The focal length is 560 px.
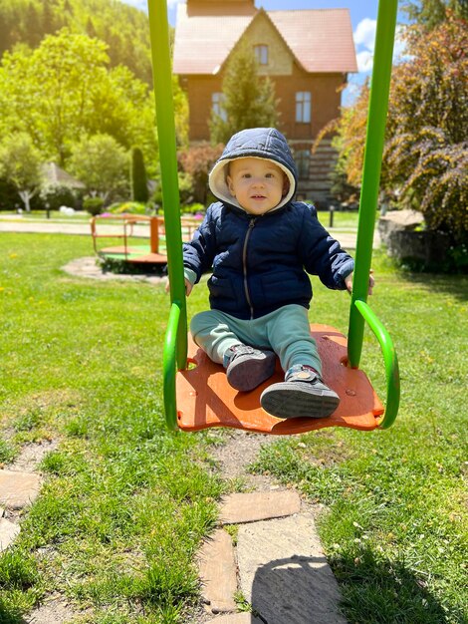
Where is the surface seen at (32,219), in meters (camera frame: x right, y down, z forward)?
(-7.37, -3.37, 20.42)

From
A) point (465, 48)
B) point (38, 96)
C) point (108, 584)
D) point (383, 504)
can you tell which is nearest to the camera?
point (108, 584)

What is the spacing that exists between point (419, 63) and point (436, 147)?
51.0 inches

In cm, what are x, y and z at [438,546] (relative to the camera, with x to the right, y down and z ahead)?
(86, 99, 236)

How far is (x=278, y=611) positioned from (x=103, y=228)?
1609 cm

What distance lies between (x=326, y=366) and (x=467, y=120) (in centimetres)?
675

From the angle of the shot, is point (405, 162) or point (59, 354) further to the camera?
point (405, 162)

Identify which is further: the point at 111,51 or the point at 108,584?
the point at 111,51

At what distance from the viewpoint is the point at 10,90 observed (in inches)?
1455

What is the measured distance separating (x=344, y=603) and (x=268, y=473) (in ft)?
3.03

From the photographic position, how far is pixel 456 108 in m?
7.65

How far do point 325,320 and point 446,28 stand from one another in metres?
5.05

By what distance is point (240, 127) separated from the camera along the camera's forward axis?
24.5 meters

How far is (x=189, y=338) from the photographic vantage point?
271cm

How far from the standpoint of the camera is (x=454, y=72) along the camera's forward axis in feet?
24.1

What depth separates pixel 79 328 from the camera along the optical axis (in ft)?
17.6

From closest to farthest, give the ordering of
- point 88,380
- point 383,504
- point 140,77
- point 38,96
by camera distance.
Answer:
1. point 383,504
2. point 88,380
3. point 38,96
4. point 140,77

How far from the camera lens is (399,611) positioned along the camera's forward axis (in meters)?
2.02

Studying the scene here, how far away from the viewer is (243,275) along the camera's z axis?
227 cm

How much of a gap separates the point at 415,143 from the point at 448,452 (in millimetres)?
5650

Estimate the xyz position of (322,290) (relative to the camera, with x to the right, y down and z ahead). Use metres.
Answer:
(1.24, -0.30, 7.84)

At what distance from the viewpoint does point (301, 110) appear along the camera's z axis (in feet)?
89.1

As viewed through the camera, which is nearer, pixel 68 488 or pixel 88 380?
pixel 68 488
